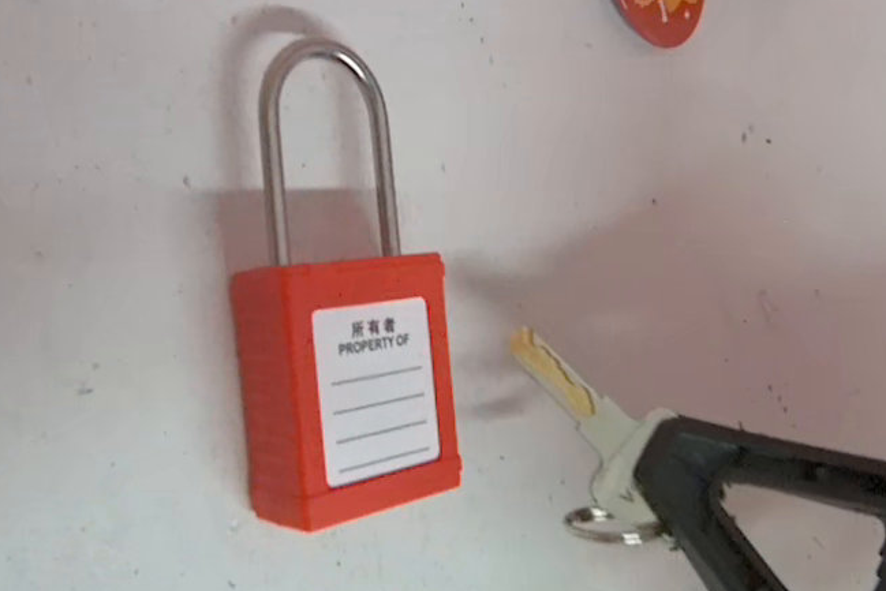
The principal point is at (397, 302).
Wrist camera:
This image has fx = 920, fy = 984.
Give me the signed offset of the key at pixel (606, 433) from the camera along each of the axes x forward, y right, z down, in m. (0.202, 0.044, 0.028)
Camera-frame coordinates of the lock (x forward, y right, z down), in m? (0.169, -0.012, 0.005)
